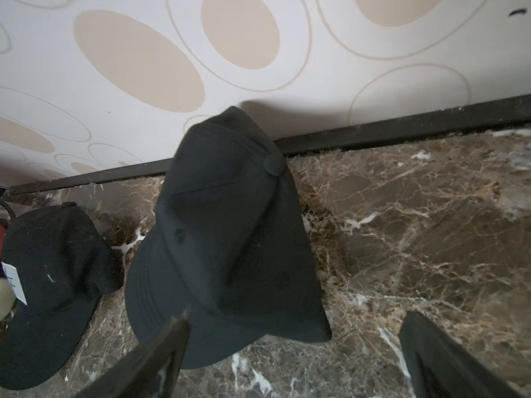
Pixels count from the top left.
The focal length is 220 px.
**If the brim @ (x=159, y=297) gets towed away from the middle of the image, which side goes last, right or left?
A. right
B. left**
A.

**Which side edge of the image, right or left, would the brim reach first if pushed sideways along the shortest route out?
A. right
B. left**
B.

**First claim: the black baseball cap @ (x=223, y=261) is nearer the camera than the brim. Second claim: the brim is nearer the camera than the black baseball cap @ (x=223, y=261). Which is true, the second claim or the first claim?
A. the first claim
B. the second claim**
A.

